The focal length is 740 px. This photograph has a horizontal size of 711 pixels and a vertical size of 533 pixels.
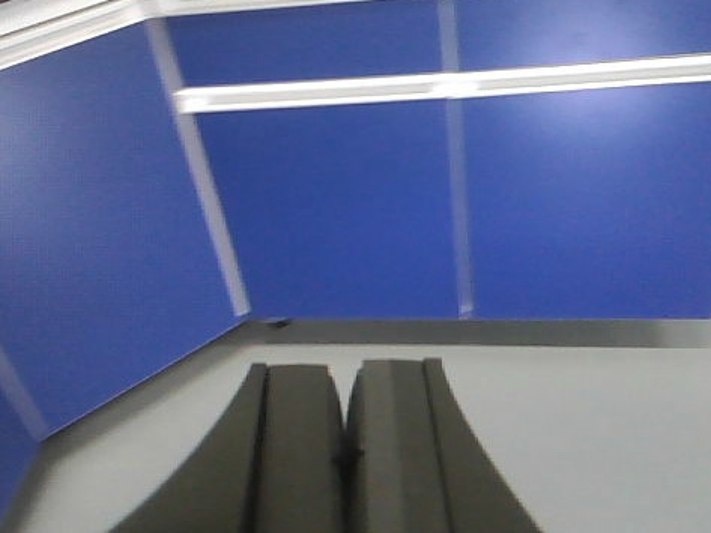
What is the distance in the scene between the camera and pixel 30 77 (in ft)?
2.976

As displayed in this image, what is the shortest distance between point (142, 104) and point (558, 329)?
0.801 m

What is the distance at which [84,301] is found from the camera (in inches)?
43.77

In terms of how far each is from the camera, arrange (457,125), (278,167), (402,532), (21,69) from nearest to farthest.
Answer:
(402,532), (21,69), (457,125), (278,167)

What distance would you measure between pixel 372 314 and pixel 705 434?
21.21 inches

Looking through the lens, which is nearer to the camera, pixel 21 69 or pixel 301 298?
pixel 21 69

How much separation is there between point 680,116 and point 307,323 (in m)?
0.742

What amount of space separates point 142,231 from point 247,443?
3.515ft

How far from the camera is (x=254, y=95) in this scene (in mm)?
1031

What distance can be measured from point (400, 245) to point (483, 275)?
0.142 meters

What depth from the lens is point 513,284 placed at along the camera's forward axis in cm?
119.4

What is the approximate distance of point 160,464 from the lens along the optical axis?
47.36 inches

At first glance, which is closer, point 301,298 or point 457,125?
point 457,125

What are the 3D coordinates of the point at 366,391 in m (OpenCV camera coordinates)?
(0.002, 0.018, 0.106)

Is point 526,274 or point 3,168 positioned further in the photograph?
point 526,274

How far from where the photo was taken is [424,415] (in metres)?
0.101

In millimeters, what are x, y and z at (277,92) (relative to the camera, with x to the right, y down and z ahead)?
(-109, -245, 1025)

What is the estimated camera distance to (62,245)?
104.4 centimetres

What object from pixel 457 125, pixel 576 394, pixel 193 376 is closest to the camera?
pixel 457 125

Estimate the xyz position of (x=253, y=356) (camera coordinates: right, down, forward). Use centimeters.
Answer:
(-18.7, 16.6, 136.5)

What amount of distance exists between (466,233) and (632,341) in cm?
38.1

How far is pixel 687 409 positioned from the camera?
1.171 m

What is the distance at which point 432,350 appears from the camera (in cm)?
132.8
